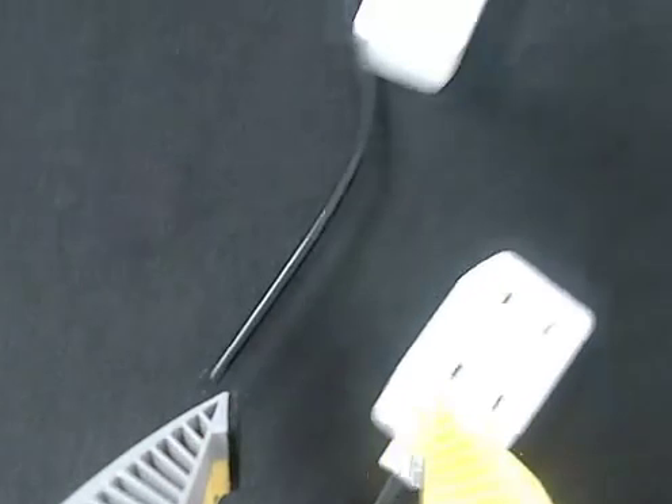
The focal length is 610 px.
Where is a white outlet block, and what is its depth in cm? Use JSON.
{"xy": [506, 332], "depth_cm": 14.5}
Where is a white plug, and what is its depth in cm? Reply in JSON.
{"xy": [412, 41], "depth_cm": 16.6}
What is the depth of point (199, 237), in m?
0.176
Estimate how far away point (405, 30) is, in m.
0.165
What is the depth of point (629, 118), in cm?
17.5
